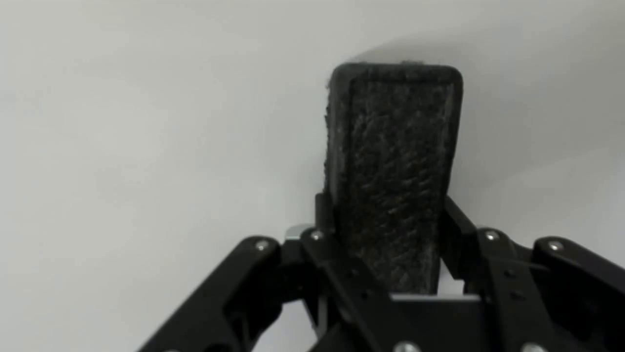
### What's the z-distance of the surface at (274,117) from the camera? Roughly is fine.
0.18 m

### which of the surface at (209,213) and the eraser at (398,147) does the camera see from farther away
the surface at (209,213)

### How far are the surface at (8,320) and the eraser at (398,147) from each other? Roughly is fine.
0.24 m

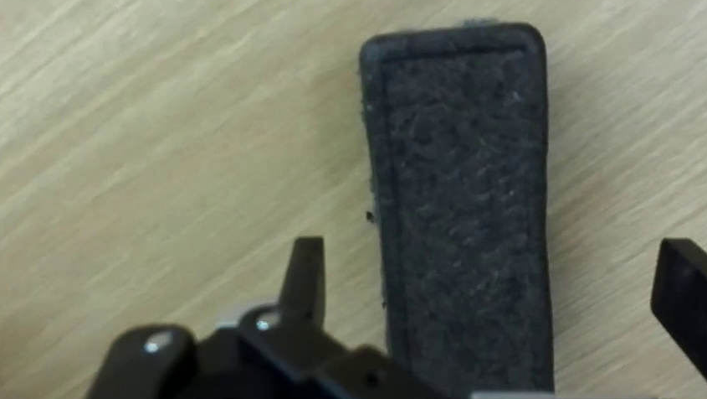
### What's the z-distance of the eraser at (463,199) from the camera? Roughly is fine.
0.17 m

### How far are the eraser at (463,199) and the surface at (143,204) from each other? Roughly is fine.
0.10 m

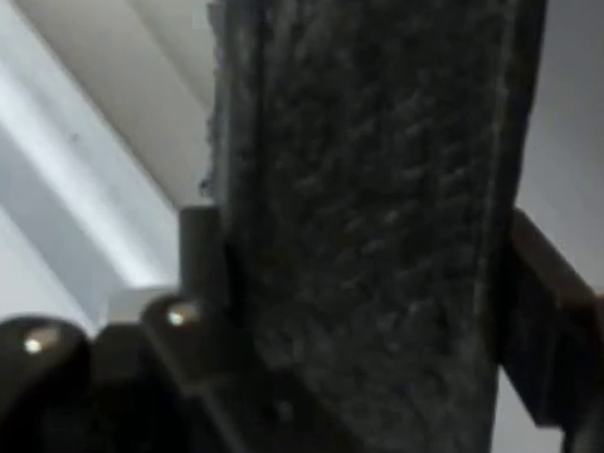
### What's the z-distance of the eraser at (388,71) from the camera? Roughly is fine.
0.15 m

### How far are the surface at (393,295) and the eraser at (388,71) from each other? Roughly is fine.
0.04 m

